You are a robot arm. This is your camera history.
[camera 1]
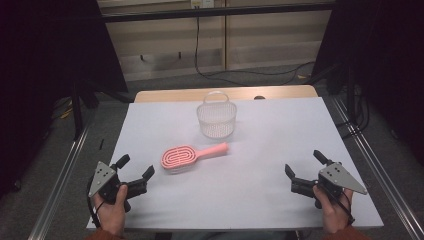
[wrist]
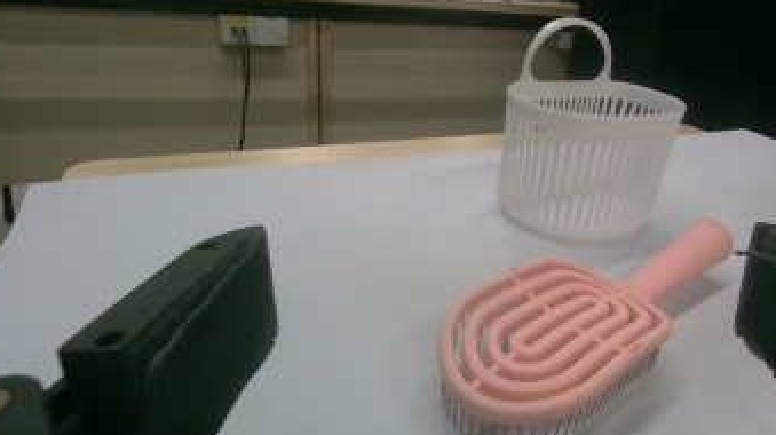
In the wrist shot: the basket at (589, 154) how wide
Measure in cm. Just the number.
11.9
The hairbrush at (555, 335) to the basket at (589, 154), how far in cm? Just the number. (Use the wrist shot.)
14.8
